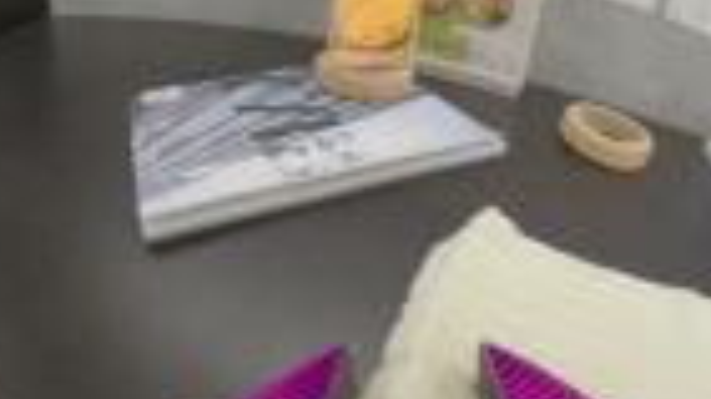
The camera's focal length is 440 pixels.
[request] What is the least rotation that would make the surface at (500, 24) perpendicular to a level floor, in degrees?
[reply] 1
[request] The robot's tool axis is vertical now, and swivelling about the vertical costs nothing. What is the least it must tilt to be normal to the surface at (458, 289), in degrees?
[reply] 40
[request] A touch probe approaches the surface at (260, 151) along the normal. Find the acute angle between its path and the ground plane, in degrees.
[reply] 88
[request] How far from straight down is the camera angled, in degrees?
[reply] 54
